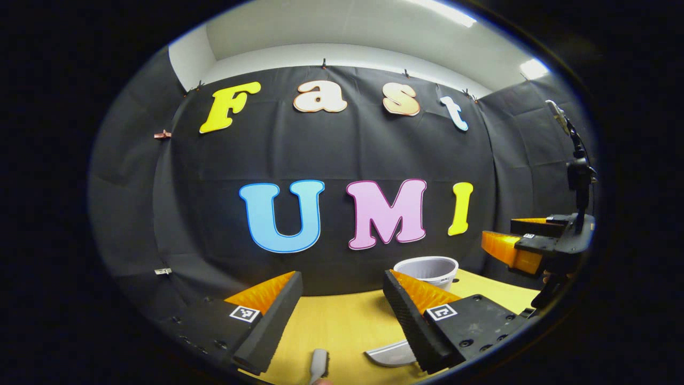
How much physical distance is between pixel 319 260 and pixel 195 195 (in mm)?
529

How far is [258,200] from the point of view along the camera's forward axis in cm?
49.3

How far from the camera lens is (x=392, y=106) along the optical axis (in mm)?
542

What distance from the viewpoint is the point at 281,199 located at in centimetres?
50.8

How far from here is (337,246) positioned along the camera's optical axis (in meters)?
0.542

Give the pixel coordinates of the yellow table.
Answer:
(342,325)

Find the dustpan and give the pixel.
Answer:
[389, 354]

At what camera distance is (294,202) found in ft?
1.684

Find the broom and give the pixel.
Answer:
[319, 364]

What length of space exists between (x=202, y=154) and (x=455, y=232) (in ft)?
3.519

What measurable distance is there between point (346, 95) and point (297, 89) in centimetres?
18.2

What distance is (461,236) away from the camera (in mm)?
618

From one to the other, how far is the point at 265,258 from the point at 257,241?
0.073 m

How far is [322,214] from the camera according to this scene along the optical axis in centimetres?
52.8

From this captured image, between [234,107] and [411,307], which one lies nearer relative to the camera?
[411,307]

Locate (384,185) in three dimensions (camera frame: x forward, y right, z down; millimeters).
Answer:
(547, 143, -37)

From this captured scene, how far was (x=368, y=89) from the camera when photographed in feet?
1.736

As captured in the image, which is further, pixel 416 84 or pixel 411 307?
pixel 416 84

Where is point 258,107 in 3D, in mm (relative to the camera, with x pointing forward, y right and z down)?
(485, -294, -358)

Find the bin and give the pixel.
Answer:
(428,270)
